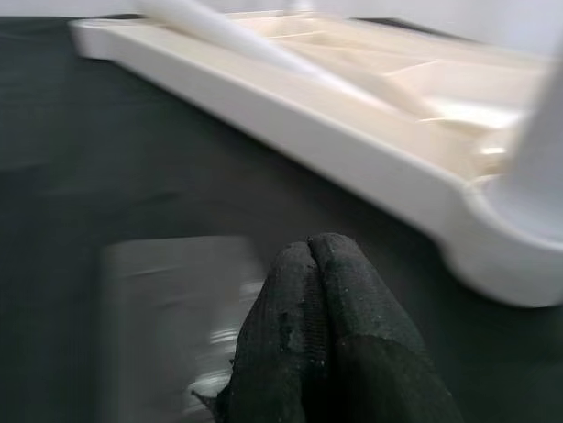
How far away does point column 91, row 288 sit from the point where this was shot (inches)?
7.4 in
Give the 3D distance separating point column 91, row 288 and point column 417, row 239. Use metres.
0.181 m
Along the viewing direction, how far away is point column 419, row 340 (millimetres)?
64 mm
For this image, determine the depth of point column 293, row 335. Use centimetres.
6.1 cm
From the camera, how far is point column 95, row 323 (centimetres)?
17.0 cm
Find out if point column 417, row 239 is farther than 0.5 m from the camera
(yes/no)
No
